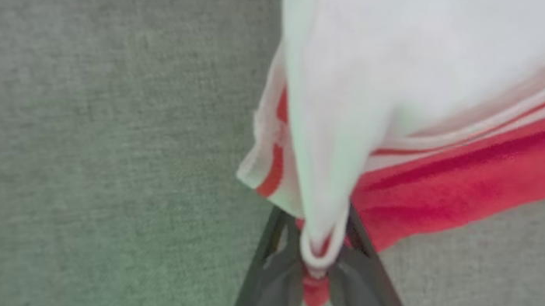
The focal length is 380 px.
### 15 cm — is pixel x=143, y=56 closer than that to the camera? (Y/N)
Y.

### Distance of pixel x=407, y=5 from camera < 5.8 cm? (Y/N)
N.

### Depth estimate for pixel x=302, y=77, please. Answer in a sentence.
From the viewpoint of this photo, pixel x=302, y=77 is 9.3 cm away.

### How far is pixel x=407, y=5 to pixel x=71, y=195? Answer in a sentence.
The segment joining pixel x=407, y=5 and pixel x=71, y=195 has a length of 9.7 cm.

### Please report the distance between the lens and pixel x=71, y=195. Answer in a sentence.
Looking through the camera, pixel x=71, y=195 is about 9.8 cm away.

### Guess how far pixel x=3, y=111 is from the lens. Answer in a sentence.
From the lens, pixel x=3, y=111 is about 9.6 cm away.

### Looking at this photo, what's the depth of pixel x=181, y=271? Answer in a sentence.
The camera is separated from pixel x=181, y=271 by 10.2 cm.

